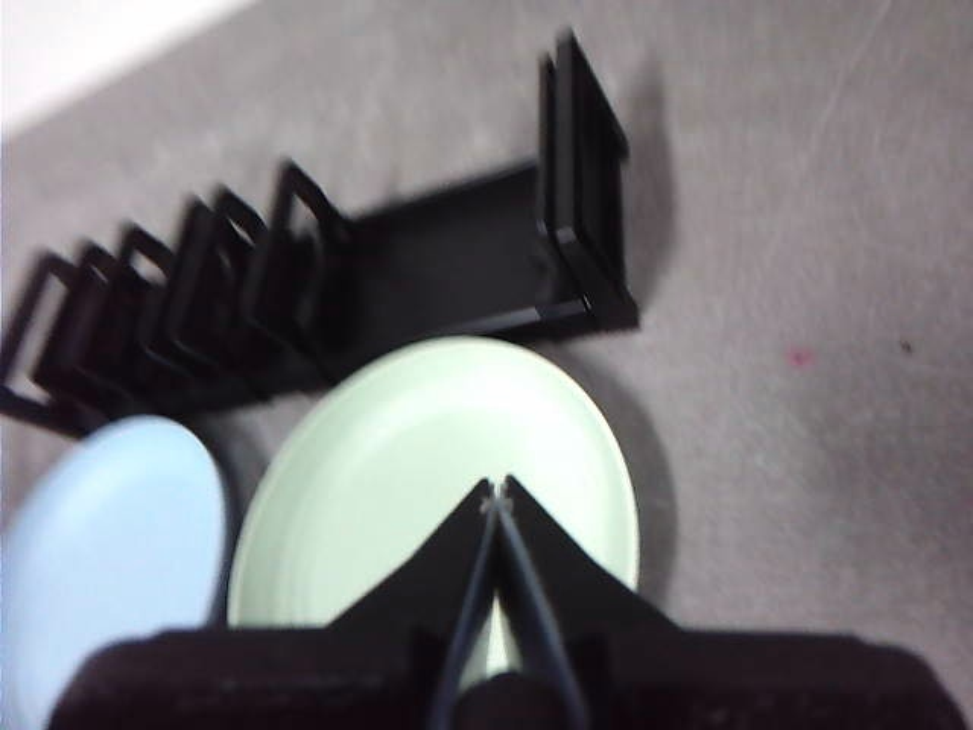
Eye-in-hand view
What's the lateral misalignment of the plate rack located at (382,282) relative to the jaws? Roughly is fine.
Answer: Left by 3in.
remaining TCP advance to the green plate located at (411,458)? Roughly is fine.
Answer: Roughly 8in.
Where's the green plate relative to the claw, left or right?
Answer: Left.
Looking down the gripper's axis, how far ahead of the tips is the plate rack? Roughly is fine.
Answer: Roughly 11in.
